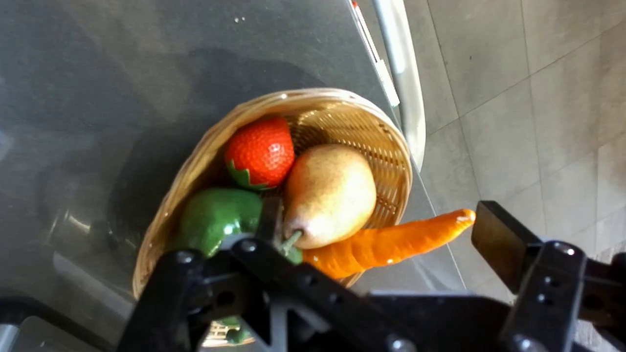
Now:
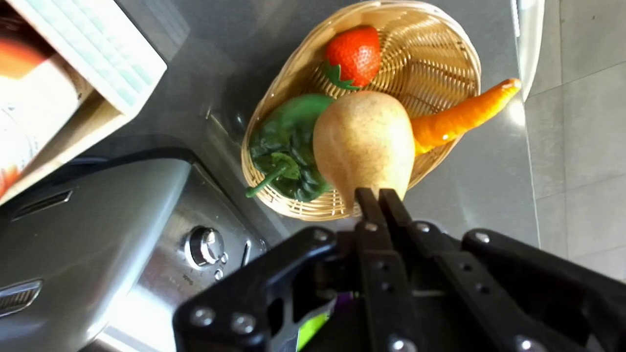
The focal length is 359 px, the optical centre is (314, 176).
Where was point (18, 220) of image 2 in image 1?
out of view
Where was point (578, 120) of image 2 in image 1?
[479, 146]
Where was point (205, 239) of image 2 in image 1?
out of view
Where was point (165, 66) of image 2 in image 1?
out of view
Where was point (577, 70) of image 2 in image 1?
[468, 103]
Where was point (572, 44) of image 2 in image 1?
[459, 81]
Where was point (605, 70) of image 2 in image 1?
[490, 100]
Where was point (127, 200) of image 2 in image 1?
out of view
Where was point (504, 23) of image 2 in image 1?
[378, 100]
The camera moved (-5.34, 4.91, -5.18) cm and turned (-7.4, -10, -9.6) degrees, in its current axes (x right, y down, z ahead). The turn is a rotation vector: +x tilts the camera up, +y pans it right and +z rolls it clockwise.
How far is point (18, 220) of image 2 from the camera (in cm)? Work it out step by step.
Same point in image 1: out of view, so can't triangulate
Depth by eye ≈ 32.6 cm
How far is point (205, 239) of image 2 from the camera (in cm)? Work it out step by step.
Same point in image 1: out of view, so can't triangulate
Depth by eye ≈ 33.0 cm
